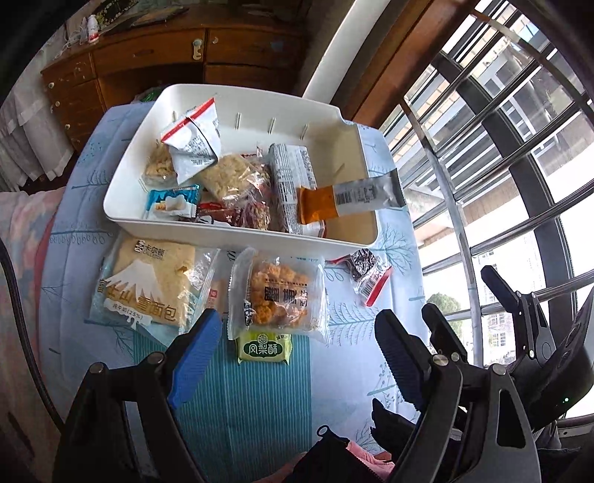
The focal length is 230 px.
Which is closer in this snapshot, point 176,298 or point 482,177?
point 176,298

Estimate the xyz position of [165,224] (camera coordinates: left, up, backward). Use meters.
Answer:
(0.128, 0.026, -0.199)

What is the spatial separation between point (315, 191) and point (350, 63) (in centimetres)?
52.6

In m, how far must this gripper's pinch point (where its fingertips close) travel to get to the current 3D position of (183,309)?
0.15

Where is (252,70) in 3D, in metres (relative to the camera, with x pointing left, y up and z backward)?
(0.159, 0.678, -0.646)

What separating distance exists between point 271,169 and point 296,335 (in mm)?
234

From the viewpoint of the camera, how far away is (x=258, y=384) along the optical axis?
0.823 feet

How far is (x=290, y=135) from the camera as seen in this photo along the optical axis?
380mm

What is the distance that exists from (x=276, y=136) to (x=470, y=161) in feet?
1.28

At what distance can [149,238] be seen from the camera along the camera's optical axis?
233 millimetres

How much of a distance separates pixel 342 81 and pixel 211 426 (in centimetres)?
89.1

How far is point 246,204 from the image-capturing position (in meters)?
0.28

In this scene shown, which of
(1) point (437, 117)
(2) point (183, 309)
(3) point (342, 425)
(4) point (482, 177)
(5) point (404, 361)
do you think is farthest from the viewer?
(1) point (437, 117)

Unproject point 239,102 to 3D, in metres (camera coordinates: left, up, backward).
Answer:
(0.091, 0.244, -0.310)

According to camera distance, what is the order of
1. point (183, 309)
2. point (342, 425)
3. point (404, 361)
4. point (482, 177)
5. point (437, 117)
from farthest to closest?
1. point (437, 117)
2. point (482, 177)
3. point (342, 425)
4. point (183, 309)
5. point (404, 361)

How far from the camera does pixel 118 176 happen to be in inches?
7.63

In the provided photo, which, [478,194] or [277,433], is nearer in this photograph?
[277,433]

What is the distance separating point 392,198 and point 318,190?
9.2 centimetres

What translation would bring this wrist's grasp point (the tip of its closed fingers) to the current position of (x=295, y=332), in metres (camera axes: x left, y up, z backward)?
(-0.001, -0.061, -0.128)

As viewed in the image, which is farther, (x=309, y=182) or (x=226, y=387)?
(x=309, y=182)

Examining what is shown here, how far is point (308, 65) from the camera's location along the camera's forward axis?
0.51 metres

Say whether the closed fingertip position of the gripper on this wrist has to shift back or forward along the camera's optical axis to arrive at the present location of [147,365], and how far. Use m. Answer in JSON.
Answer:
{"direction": "back", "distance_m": 0.066}

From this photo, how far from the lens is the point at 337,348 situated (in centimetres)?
29.4

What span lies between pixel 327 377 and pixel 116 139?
21.37 inches

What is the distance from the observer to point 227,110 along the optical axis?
323mm

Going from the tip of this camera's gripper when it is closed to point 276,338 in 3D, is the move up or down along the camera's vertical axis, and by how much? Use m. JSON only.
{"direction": "down", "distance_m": 0.069}

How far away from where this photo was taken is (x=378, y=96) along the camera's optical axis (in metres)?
0.52
